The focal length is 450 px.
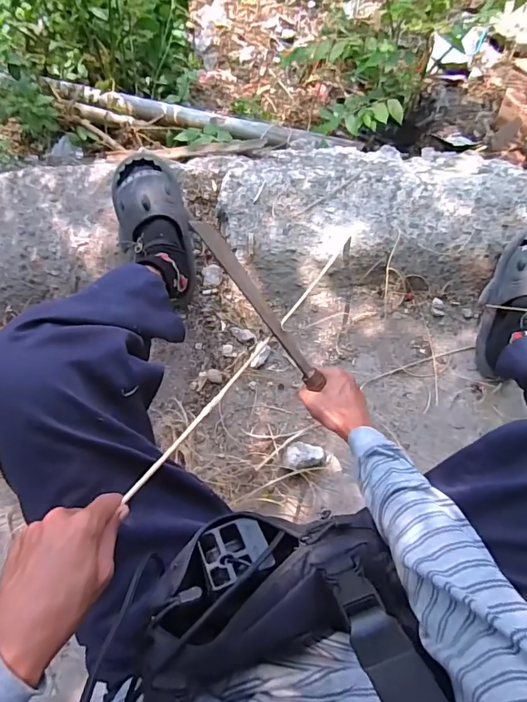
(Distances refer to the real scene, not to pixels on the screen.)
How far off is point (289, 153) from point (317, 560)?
34.85 inches

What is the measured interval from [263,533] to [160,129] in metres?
1.220

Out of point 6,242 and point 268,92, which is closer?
point 6,242

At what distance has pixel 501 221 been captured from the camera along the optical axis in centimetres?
87.5

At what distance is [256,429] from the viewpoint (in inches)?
36.52

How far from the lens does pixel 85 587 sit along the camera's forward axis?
35.3 cm

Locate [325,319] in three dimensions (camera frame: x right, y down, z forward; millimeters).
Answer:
(131, -68, 957)

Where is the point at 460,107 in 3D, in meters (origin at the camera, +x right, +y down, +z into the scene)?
(0.647, -0.803, 1.459)

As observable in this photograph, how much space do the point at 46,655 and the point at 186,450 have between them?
0.573 m

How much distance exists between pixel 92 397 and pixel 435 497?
15.03 inches

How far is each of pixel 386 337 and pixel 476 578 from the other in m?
0.593

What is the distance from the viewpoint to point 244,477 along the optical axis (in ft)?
2.918

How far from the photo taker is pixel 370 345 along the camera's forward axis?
945 mm

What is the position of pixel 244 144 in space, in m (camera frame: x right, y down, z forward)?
(-0.045, -0.503, 1.078)

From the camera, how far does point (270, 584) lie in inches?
15.49

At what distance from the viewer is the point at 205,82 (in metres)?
1.627

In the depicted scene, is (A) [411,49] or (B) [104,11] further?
(B) [104,11]

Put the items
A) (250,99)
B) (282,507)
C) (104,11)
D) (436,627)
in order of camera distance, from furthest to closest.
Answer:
(250,99), (104,11), (282,507), (436,627)

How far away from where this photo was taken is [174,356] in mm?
972

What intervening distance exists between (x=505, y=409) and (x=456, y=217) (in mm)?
390

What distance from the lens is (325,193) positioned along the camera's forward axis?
916 mm

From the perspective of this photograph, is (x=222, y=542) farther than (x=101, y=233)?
No

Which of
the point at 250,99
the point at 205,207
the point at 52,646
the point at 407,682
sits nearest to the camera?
the point at 407,682
